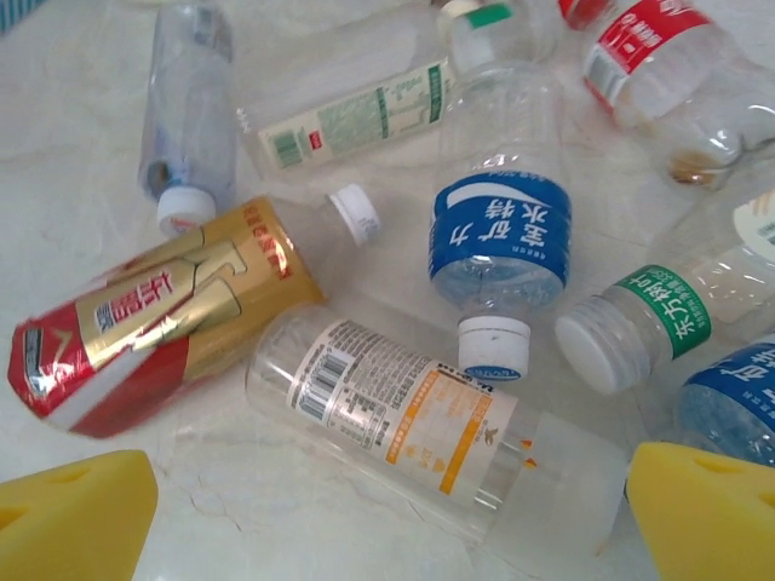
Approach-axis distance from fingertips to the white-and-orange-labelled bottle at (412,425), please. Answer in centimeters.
7.0

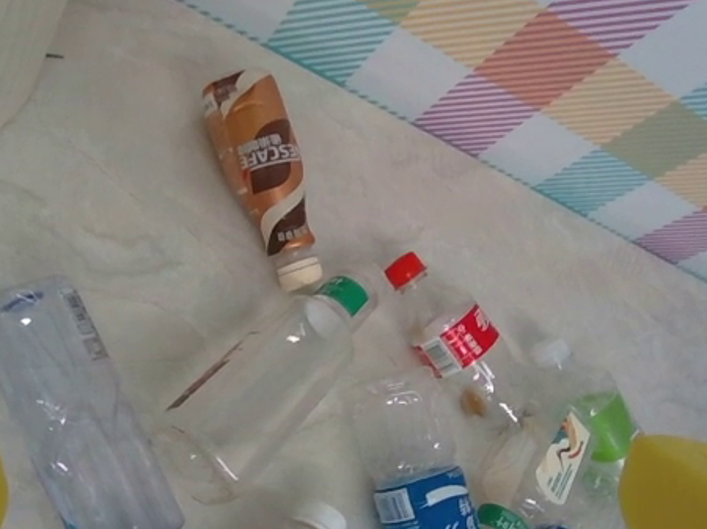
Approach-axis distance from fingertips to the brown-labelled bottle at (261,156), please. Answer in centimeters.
35.4

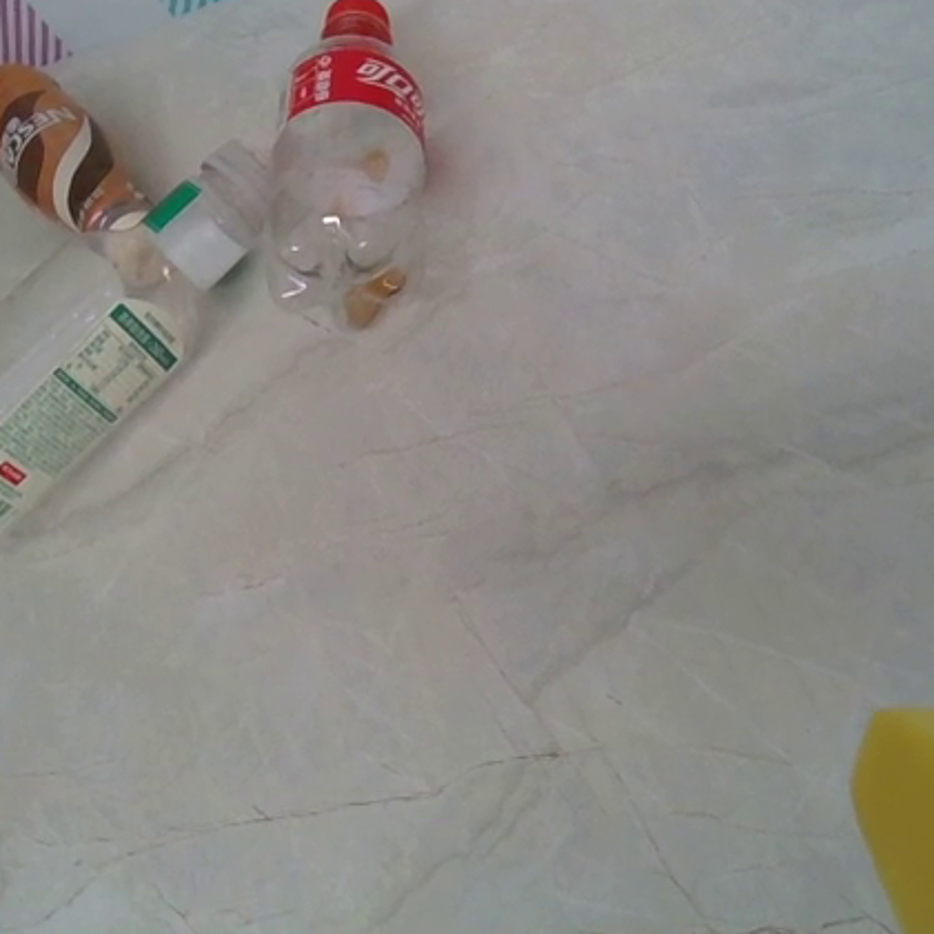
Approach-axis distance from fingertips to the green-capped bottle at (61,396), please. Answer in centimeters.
24.7

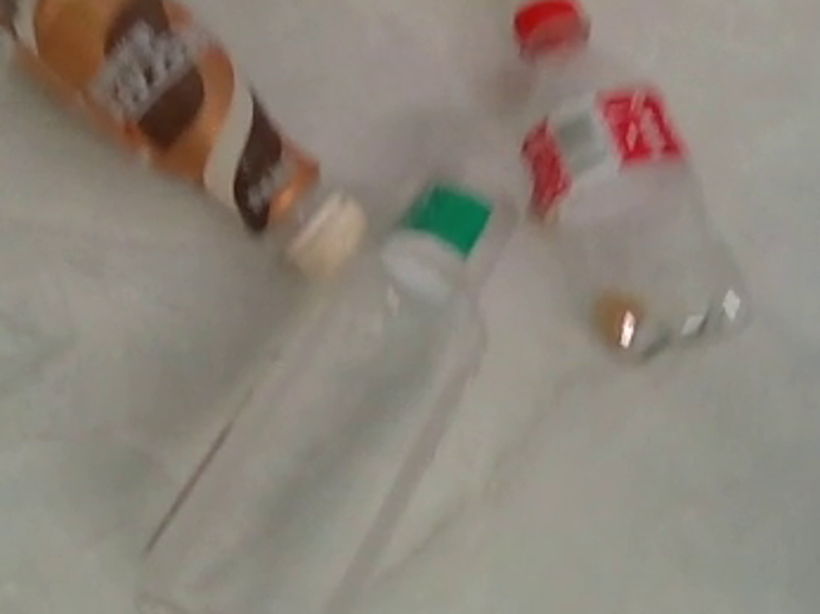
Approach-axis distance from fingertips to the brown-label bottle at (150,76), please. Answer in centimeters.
24.4

